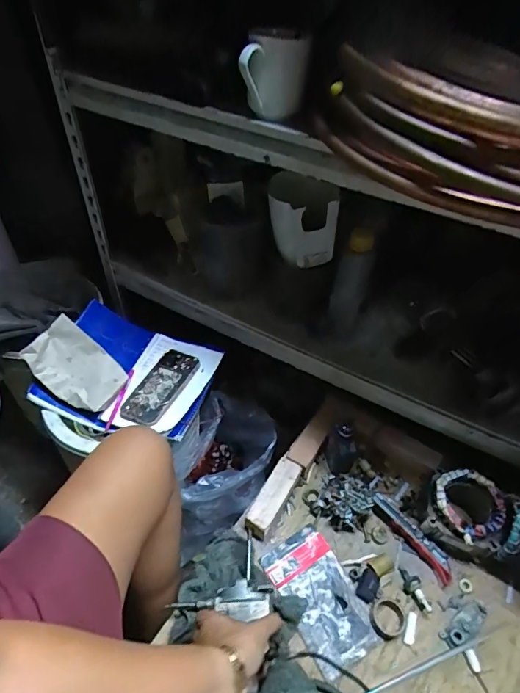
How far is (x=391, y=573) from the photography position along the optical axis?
632 mm

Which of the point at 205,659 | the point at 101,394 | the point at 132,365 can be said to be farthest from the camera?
the point at 132,365

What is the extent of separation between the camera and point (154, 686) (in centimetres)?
31.8

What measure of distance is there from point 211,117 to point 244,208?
307 mm

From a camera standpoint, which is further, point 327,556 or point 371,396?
point 371,396

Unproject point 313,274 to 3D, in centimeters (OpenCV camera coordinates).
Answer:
(10.0, -13.3, 78.4)

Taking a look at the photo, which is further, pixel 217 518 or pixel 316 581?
pixel 217 518

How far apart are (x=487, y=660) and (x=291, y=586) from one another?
0.895ft

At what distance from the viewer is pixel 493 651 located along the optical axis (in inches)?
22.51

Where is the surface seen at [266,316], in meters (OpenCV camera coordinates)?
(0.013, -0.063, 0.872)

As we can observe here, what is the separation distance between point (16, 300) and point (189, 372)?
1.362ft

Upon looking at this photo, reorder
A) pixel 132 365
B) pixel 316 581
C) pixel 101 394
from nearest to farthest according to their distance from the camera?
pixel 316 581, pixel 101 394, pixel 132 365

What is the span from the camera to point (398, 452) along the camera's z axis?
743 millimetres

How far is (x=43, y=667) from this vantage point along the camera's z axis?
27.2 cm

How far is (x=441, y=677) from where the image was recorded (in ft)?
1.797

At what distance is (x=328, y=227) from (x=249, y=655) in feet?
1.953

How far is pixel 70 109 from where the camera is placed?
66.5 centimetres

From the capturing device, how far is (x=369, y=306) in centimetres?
77.4

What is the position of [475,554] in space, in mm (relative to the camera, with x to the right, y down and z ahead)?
(326, 315, 639)

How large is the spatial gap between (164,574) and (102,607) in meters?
0.200

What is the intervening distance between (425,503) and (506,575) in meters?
0.149

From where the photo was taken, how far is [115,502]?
540 mm

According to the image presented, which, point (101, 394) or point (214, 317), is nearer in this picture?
point (101, 394)
